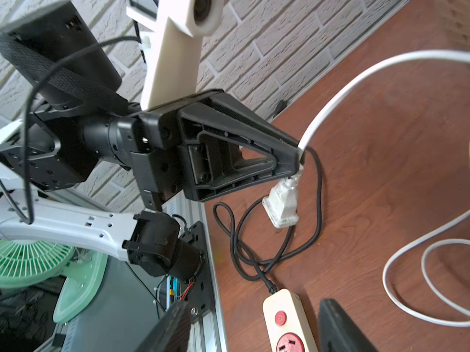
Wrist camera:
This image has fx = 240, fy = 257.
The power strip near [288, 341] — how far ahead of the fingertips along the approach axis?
10.9 centimeters
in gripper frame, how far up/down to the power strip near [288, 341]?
down: 19.7 centimeters
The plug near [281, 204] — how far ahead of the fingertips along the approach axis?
8.2 centimeters
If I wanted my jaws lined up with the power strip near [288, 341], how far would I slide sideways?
right: 3.8 centimeters
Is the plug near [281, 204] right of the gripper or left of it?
right
